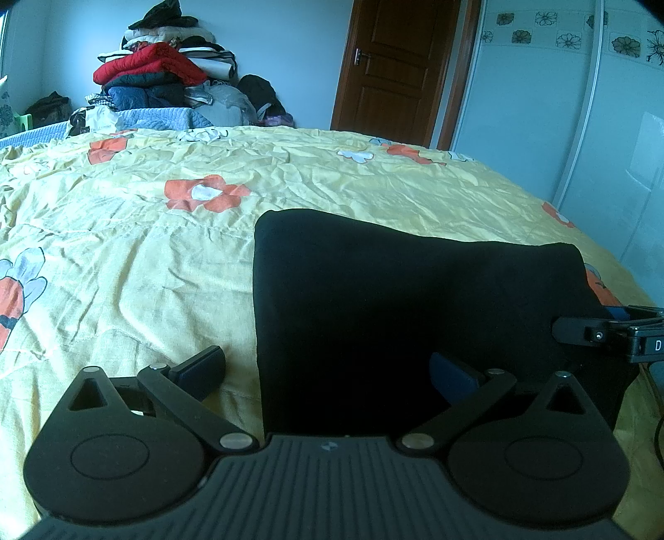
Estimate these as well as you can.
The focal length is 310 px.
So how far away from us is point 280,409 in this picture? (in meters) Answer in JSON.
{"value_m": 0.116}
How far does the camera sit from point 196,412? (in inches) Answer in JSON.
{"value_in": 2.7}
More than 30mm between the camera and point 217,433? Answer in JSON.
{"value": true}
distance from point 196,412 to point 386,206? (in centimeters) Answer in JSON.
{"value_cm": 29.7}
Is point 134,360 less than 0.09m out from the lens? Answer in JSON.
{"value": false}
